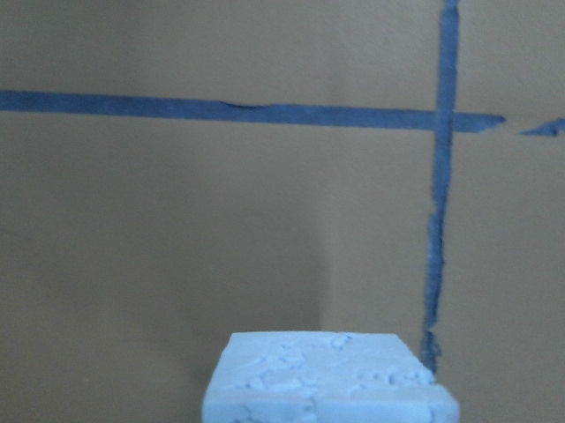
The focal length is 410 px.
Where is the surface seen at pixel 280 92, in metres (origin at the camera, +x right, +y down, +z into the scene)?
(-0.001, -0.059, 0.199)

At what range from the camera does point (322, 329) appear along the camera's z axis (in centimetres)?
20.1

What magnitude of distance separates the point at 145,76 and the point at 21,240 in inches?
3.90

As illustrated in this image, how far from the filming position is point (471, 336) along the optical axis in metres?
0.208

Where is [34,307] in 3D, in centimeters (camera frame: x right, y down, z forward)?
(-12.0, 4.6, 19.8)

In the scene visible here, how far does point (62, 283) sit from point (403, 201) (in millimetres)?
171

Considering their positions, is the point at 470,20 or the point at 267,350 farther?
the point at 470,20

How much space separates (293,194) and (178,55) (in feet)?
0.284

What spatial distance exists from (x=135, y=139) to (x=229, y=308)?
0.307 ft

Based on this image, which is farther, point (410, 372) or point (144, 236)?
point (144, 236)

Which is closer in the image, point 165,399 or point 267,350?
point 267,350

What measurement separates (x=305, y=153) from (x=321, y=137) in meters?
0.011

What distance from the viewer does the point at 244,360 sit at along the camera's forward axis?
0.418 feet

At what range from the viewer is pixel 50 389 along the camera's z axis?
0.199 m

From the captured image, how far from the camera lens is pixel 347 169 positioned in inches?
7.93

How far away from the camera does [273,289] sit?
200 millimetres

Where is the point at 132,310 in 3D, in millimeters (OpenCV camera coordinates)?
(-73, 47, 199)

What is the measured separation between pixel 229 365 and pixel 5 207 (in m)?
0.147

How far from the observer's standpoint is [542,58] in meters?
0.206

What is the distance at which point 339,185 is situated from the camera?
0.201 metres

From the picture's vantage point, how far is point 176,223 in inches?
7.84
